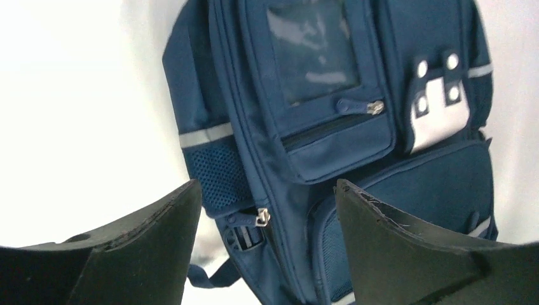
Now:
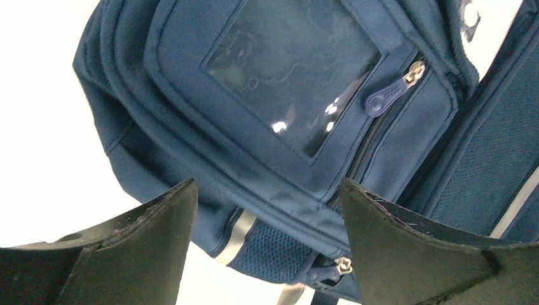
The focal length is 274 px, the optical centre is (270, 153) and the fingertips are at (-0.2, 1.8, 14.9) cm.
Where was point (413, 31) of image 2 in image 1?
[385, 84]
